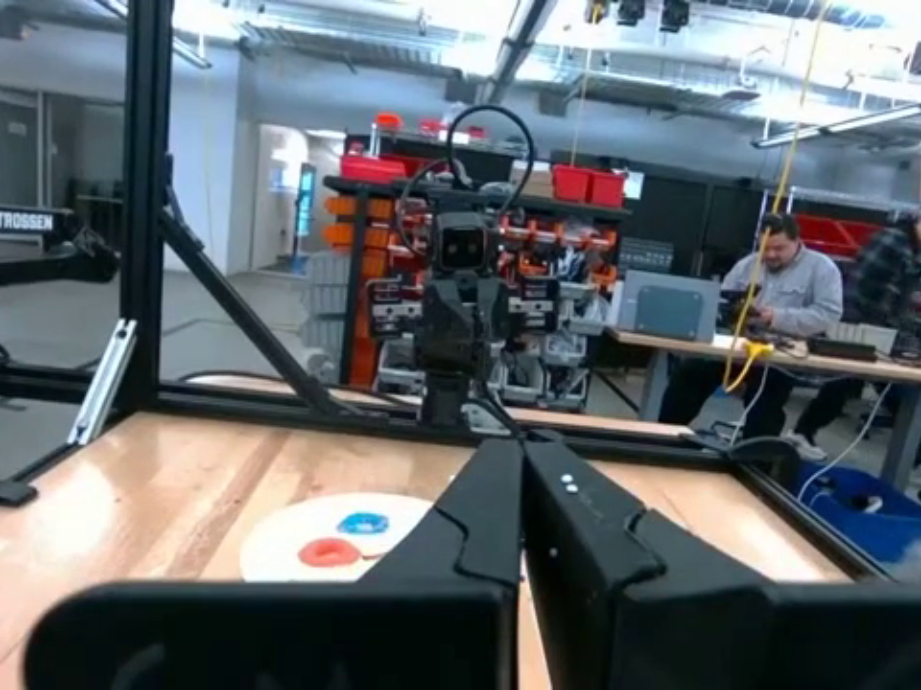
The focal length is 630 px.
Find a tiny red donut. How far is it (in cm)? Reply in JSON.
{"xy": [329, 552], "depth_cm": 44.1}
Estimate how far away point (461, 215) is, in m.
0.58
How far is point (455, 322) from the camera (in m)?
0.54
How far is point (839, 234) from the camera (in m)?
3.54
